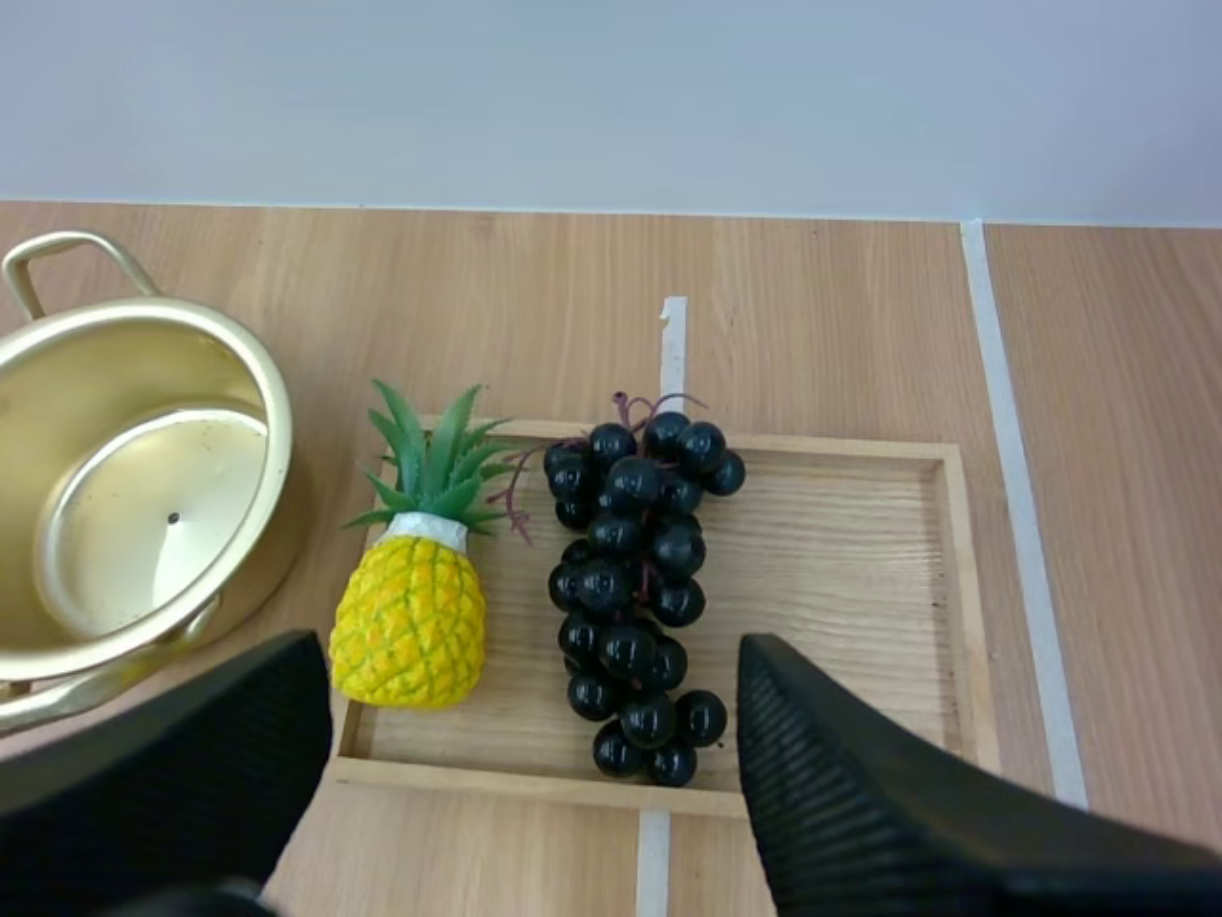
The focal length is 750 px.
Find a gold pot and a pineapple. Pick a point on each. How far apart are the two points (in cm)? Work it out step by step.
Gold pot: pixel (155, 514), depth: about 35.1 cm
Pineapple: pixel (409, 616), depth: about 26.8 cm
Difference in the image plane: about 14.8 cm
Depth difference = 35.1 - 26.8 = 8.3 cm
Total distance = sqrt(difference in the image plane^2 + depth difference^2) = sqrt(14.8^2 + 8.3^2) = 17.0 cm
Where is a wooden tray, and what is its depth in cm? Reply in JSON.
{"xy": [842, 554], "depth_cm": 32.9}
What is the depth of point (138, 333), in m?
0.330
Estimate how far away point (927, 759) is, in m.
0.075
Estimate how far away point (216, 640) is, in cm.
33.1
